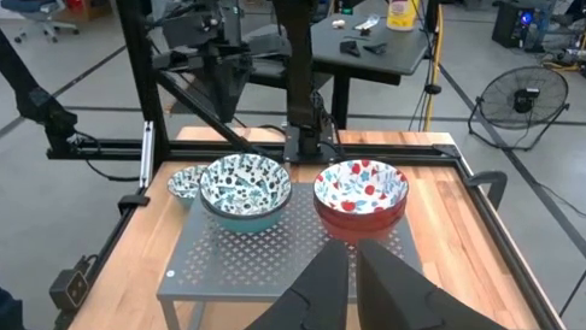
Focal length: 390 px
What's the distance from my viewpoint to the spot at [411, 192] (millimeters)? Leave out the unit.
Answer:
870
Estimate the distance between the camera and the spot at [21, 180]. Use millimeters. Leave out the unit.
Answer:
2350
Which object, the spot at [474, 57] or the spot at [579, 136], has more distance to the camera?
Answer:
spot at [474, 57]
